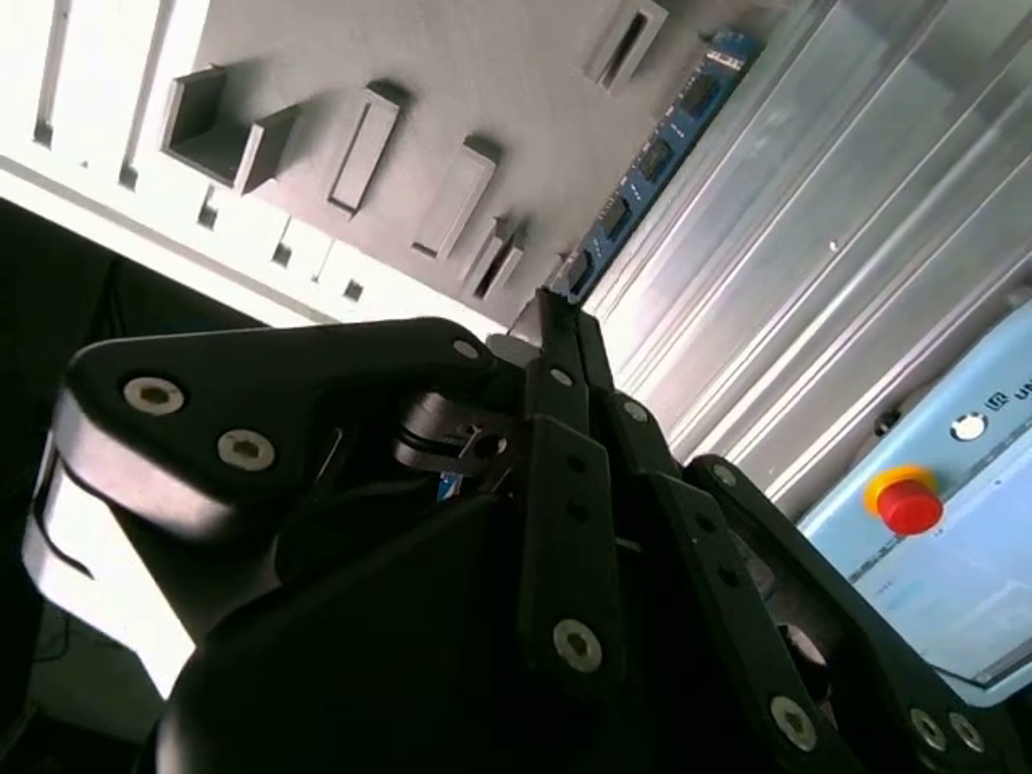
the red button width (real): 2.9 cm
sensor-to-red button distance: 32.6 cm
